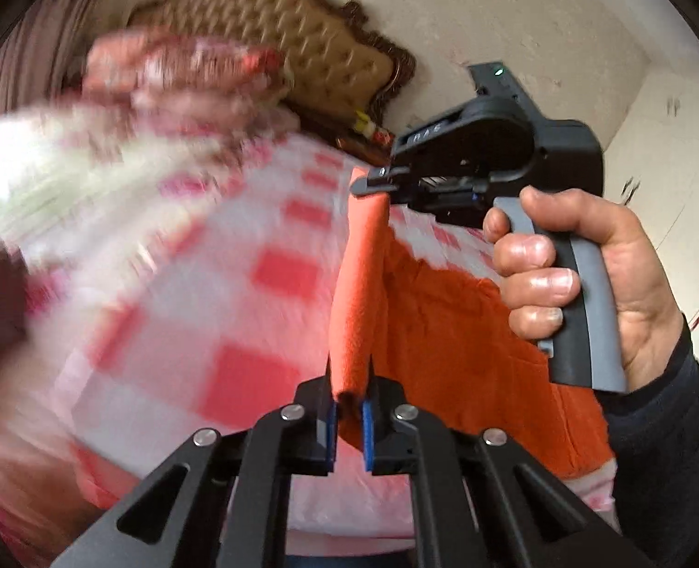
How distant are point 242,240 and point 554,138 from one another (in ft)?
0.80

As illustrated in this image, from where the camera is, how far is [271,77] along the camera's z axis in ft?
3.14

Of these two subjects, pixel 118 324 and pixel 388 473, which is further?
pixel 118 324

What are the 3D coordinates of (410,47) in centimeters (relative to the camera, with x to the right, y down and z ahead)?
(32.4, -127.5, 110.2)

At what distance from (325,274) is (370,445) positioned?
194 millimetres

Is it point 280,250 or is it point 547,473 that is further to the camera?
point 280,250

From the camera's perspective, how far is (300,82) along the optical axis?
1.24 m

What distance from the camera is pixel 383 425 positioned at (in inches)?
2.97

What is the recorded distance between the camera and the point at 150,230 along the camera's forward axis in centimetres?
45.7

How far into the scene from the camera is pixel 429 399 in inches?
7.28

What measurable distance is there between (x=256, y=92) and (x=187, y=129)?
327mm

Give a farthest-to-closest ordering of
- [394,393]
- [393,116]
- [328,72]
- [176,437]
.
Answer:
[393,116]
[328,72]
[176,437]
[394,393]

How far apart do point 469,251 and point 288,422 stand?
455 mm

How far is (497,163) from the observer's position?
133 mm

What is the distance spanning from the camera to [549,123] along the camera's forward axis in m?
0.10

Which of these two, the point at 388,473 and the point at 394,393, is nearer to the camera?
the point at 388,473

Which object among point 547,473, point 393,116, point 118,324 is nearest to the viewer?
point 547,473

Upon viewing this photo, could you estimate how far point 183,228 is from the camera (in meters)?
0.22

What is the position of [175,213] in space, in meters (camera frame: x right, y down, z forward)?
(-0.379, -0.154, 0.521)

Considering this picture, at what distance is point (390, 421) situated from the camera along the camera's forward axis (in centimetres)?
7.7

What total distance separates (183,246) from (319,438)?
19.8cm

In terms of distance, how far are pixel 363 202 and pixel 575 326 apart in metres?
0.16

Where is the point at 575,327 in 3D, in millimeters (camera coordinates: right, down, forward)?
(104, 20, 99)
